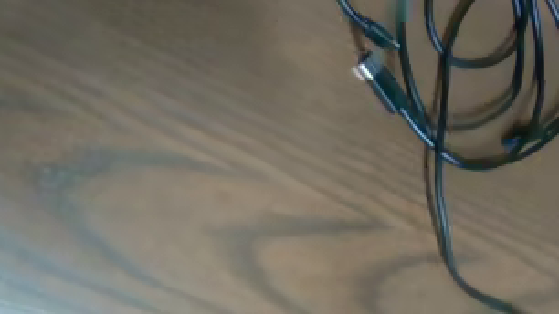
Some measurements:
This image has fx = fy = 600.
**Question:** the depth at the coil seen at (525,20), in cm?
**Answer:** Approximately 44.2 cm

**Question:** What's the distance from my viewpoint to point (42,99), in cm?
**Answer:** Approximately 28.4 cm

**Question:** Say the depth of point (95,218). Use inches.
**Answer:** Approximately 11.7 in

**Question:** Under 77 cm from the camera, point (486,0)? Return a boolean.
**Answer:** True

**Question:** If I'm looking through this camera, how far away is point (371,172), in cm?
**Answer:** Approximately 38.1 cm

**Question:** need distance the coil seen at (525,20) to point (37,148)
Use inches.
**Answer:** Approximately 13.6 in

